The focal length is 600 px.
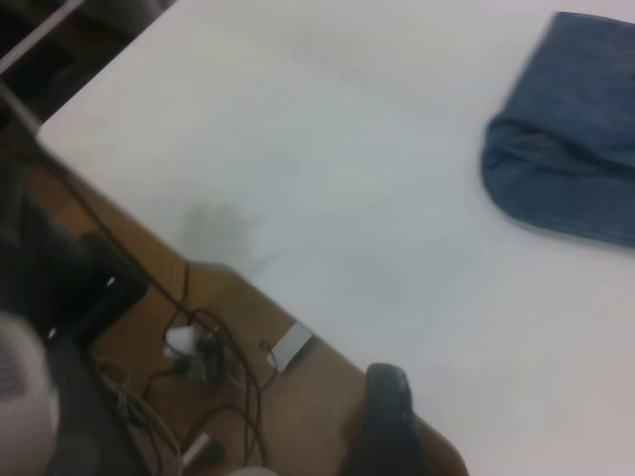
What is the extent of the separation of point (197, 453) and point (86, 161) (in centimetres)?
87.5

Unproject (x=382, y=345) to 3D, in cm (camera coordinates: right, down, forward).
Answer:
(6.8, 10.0, 58.7)

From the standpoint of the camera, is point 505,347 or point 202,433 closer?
point 505,347

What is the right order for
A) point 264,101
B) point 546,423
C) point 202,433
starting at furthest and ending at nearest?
1. point 202,433
2. point 264,101
3. point 546,423

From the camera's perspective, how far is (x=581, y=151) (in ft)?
2.014

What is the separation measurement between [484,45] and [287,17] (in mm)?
282

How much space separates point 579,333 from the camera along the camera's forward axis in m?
0.559

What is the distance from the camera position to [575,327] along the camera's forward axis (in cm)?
56.3

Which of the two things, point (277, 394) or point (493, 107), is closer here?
point (493, 107)

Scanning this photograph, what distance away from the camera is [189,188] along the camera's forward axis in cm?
74.8

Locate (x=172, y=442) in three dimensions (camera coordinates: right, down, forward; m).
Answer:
(-0.342, 0.486, 1.480)

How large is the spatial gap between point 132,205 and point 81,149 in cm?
14.5

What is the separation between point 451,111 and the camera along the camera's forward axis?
0.709m

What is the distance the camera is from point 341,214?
673 mm

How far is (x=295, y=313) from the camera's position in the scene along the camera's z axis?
0.623m

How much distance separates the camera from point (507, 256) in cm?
61.3

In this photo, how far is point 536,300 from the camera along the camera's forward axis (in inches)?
22.98

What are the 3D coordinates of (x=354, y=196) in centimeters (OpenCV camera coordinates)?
(4.7, -5.3, 68.1)

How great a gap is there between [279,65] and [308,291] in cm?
34.4

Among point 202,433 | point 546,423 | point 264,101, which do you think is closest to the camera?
point 546,423

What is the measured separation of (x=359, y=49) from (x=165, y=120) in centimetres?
27.6

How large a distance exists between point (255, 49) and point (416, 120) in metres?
0.268
